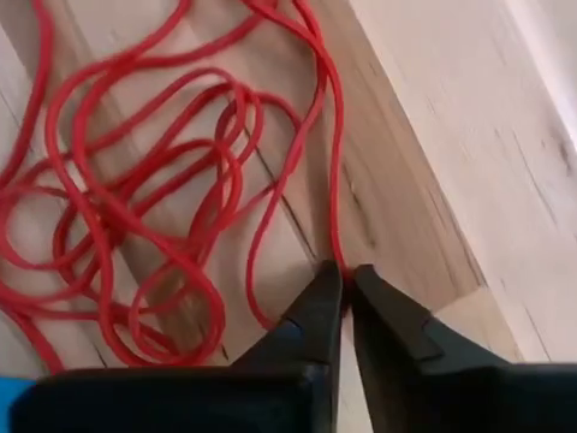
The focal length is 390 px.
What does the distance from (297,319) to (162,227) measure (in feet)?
0.169

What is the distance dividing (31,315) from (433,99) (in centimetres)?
12.0

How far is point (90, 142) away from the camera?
0.108 metres

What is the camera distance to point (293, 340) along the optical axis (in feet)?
0.214

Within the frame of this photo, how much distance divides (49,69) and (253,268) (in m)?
0.076

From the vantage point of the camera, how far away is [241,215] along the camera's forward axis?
0.347 feet

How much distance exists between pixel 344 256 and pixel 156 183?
0.054 metres

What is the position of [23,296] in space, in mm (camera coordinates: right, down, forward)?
(-70, 21, 106)

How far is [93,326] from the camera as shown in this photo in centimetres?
10.7

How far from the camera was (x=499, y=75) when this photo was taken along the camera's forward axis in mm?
101

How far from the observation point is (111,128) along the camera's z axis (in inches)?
4.25

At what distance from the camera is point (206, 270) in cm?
10.6

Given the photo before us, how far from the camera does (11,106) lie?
108 millimetres

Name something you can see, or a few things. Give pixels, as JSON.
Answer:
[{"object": "single red strand", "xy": [337, 255]}]

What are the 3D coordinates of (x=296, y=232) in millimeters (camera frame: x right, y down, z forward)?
(2, 4, 105)
